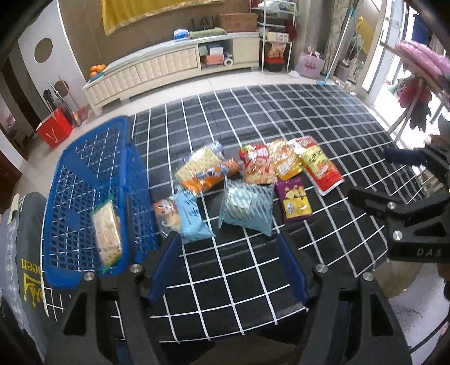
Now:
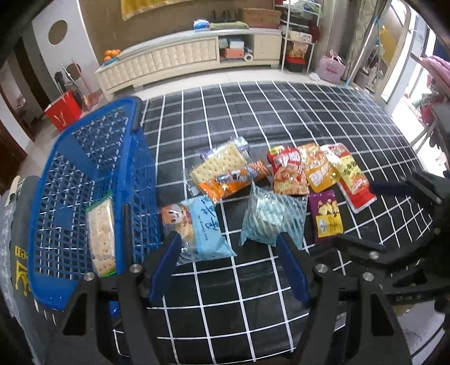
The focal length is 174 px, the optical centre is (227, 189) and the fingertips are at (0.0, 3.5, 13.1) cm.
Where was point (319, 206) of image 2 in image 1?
[286, 191]
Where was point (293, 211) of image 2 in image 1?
[260, 196]
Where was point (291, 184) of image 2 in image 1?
[260, 175]
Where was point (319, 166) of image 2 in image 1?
[286, 158]
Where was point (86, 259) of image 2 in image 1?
[93, 256]
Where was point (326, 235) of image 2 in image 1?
[294, 216]
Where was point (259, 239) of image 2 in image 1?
[234, 222]
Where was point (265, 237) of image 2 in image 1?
[238, 219]
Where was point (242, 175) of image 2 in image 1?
[216, 172]
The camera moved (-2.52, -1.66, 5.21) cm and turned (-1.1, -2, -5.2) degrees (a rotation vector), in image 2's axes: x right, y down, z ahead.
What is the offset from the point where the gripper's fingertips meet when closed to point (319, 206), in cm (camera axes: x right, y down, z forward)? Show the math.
Match in image 1: (286, 191)
Lens distortion: too large to triangulate
Estimated depth ≈ 22.9 cm
Right of the camera ≈ 13.4 cm
Down from the camera ≈ 2.4 cm
From the fingertips = (right, down, depth) − fingertips = (13.4, 2.4, 22.9) − (0.0, 3.5, 13.1) = (13.4, -1.1, 9.8) cm
Between the fingers? no
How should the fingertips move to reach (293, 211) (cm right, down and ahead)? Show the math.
Match in image 1: (260, 196)
Lens distortion: too large to triangulate
Estimated depth ≈ 20.5 cm
Right of the camera ≈ 8.2 cm
Down from the camera ≈ 2.7 cm
From the fingertips = (right, down, depth) − fingertips = (8.2, 2.7, 20.5) − (0.0, 3.5, 13.1) = (8.2, -0.8, 7.4) cm
Between the fingers? no
